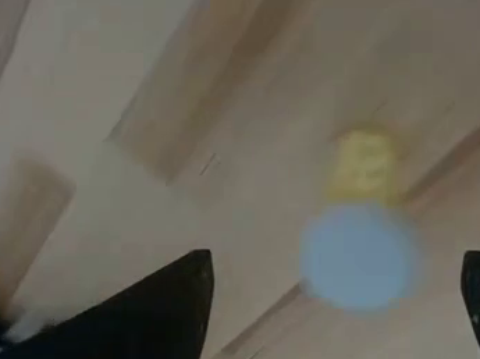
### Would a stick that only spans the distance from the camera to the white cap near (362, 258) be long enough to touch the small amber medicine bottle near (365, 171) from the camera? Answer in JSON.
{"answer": "no"}

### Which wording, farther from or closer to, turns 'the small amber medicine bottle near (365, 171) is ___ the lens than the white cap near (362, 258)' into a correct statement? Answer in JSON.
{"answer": "farther from"}

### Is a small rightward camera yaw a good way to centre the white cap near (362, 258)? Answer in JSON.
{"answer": "yes"}

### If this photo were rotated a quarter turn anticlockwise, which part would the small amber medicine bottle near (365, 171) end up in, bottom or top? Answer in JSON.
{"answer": "top"}

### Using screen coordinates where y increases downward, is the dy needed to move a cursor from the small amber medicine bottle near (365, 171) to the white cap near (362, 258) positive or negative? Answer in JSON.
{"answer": "positive"}

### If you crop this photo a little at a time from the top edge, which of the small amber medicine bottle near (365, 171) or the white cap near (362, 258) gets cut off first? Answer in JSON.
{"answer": "the small amber medicine bottle"}

